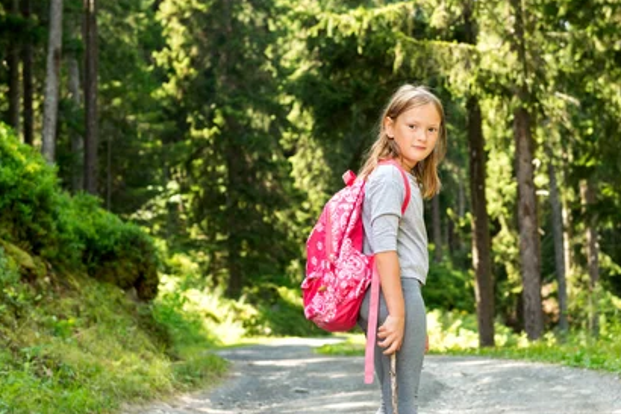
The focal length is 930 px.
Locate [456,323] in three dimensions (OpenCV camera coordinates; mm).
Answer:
(5182, 4138, 32720)

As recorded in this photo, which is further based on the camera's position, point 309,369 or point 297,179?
point 297,179

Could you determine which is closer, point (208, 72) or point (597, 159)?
point (597, 159)

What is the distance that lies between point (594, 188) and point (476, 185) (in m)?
9.72

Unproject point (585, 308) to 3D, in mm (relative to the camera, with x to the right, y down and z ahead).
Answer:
(8469, 3126, 28222)

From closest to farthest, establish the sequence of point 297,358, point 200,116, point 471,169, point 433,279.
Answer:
point 297,358, point 471,169, point 200,116, point 433,279

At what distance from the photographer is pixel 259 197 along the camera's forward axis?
3894 cm

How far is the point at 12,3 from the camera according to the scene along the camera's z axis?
87.2 feet

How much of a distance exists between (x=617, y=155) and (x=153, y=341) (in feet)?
37.8

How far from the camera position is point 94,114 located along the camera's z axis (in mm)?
23951

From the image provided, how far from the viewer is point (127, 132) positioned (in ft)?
109

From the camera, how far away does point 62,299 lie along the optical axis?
12475mm

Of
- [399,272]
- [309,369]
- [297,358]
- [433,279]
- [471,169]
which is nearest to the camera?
[399,272]

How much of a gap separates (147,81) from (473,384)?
26.0 m

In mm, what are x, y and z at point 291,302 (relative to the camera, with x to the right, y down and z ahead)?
(-860, 4356, 42505)

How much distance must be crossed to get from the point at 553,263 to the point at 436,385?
3115cm

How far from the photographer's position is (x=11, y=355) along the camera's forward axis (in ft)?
30.4

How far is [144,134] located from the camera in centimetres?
3565

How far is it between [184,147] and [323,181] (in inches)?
267

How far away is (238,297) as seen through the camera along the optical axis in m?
38.4

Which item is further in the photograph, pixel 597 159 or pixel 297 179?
pixel 297 179

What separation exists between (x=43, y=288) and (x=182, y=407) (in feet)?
9.77

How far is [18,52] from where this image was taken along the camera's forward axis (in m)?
26.9
